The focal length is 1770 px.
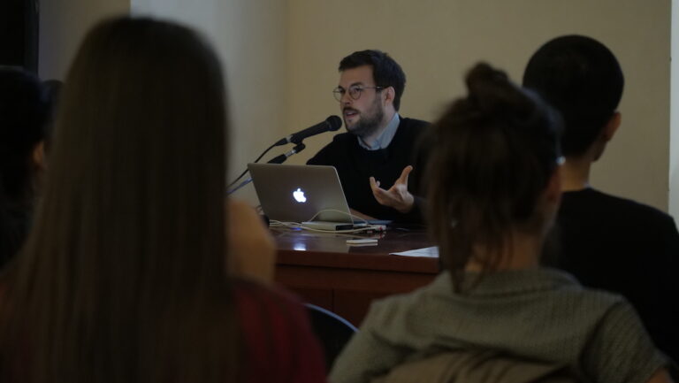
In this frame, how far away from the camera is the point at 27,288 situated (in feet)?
5.28

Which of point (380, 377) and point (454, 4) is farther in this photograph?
point (454, 4)

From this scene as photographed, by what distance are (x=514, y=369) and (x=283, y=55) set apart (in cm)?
737

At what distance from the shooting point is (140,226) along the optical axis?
1548mm

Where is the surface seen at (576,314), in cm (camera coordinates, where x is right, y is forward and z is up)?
(28, 206, -14)

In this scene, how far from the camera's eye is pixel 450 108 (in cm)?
216

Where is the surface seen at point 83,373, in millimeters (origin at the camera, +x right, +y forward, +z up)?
(-228, 1581, -162)

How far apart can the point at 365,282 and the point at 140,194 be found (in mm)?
3237

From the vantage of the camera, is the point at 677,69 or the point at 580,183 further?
the point at 677,69

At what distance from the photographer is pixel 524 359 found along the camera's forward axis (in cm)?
205

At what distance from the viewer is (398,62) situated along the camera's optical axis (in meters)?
8.66

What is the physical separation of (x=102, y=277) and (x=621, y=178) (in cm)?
645

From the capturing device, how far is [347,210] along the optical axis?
237 inches

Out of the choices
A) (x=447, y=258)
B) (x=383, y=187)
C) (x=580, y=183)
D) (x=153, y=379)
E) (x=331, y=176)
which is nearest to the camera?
(x=153, y=379)

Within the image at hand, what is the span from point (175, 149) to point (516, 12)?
671cm

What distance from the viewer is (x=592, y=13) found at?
25.7 ft

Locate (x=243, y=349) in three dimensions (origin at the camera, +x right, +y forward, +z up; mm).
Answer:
(-85, 1566, -140)

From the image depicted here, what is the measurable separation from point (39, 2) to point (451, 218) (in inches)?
203

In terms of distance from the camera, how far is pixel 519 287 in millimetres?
2090

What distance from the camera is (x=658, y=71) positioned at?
7559 mm

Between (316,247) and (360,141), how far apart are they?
8.47 ft

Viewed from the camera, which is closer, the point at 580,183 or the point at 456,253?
the point at 456,253

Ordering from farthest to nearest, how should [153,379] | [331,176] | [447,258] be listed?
[331,176] → [447,258] → [153,379]
